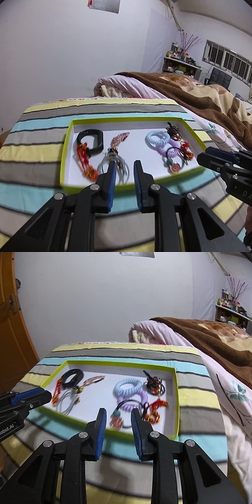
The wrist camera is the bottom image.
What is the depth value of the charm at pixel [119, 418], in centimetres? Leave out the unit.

18.0

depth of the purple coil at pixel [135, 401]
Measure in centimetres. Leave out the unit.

20.6

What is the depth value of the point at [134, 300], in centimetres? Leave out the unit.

111.1

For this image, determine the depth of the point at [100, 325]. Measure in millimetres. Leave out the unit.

1187

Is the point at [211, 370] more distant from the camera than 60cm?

Nope.

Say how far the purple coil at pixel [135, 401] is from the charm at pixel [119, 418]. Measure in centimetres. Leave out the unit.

4.4

